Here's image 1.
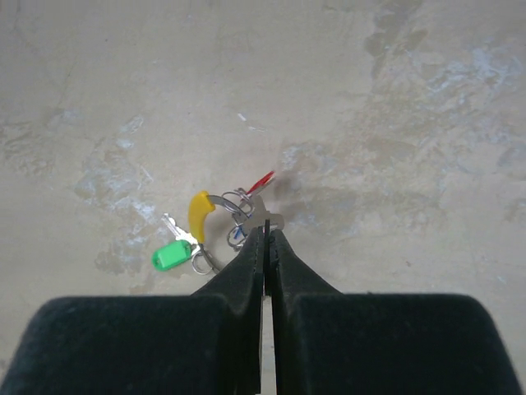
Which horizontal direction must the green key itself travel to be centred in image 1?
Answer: right
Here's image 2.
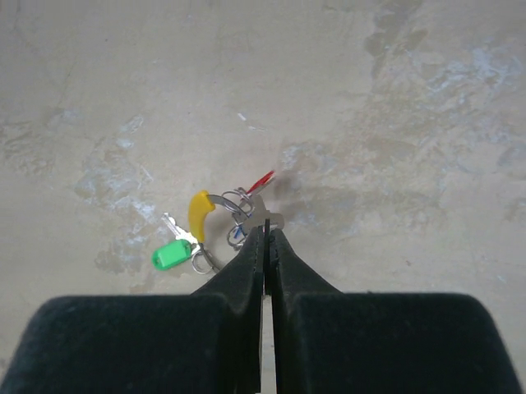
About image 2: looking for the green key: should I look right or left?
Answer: left
